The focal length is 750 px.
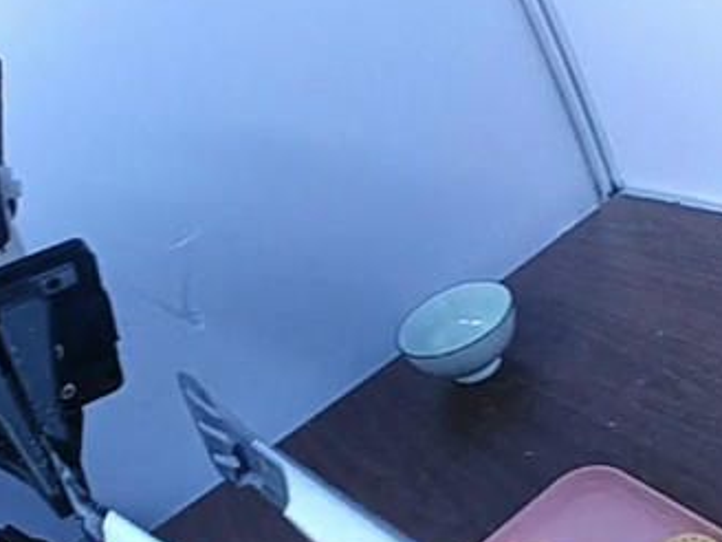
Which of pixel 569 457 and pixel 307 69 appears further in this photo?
pixel 307 69

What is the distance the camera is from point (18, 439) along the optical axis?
230 millimetres

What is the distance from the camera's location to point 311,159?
29.79 inches

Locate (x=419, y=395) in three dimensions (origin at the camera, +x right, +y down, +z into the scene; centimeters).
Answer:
(5.5, 11.6, 69.3)

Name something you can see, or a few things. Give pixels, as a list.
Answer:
- pale bowl (458,322)

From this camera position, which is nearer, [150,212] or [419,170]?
[150,212]

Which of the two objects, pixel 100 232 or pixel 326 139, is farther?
pixel 326 139

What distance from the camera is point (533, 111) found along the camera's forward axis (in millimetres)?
856

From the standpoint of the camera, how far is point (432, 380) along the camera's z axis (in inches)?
27.84

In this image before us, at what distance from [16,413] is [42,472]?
2.5cm

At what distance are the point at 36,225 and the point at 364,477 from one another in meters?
0.379

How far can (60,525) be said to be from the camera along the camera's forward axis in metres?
0.712

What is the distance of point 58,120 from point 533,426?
1.639 ft

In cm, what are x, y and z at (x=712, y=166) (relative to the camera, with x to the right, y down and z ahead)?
(37.5, -11.8, 73.9)

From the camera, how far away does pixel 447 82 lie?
2.637 feet

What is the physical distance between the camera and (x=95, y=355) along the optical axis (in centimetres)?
30.3

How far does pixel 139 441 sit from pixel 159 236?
0.699 feet

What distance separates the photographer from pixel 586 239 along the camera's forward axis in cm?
80.3
